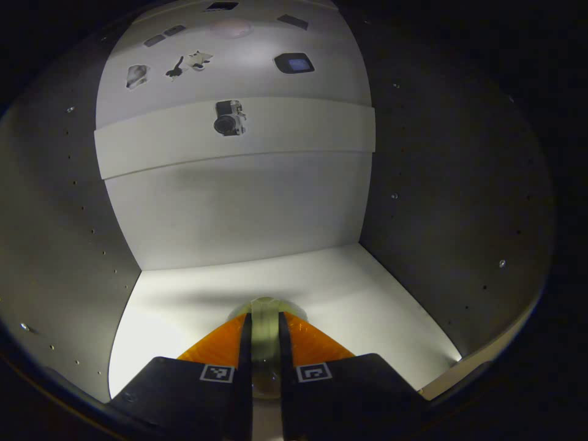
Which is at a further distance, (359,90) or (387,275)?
(387,275)

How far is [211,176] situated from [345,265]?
8.94 inches

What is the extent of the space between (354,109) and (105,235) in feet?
1.165

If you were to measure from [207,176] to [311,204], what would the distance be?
0.451 feet

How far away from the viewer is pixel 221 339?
88 millimetres

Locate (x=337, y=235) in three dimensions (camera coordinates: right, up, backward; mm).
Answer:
(69, -26, -302)

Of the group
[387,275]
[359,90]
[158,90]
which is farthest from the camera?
[387,275]

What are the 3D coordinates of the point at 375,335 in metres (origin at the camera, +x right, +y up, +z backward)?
(0.092, -0.134, -0.160)

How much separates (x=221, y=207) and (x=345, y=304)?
19.9 centimetres

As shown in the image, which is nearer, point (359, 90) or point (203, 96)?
point (203, 96)

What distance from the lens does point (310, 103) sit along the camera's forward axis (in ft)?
0.633

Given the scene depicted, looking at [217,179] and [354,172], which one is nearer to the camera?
[217,179]

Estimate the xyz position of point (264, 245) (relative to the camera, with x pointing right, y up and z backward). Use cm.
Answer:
(-4.1, -4.0, -27.0)

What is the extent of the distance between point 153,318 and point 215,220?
0.529ft

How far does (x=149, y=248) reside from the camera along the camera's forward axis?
21.3 cm

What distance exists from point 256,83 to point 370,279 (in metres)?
0.311

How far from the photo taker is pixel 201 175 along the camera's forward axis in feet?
0.645

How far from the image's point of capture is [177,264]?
0.242 meters

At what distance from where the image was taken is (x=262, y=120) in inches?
7.38

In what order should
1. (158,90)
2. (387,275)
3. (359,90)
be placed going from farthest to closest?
(387,275) → (359,90) → (158,90)

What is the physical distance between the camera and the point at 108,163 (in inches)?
5.60

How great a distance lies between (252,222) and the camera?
0.806 feet

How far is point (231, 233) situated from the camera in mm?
245
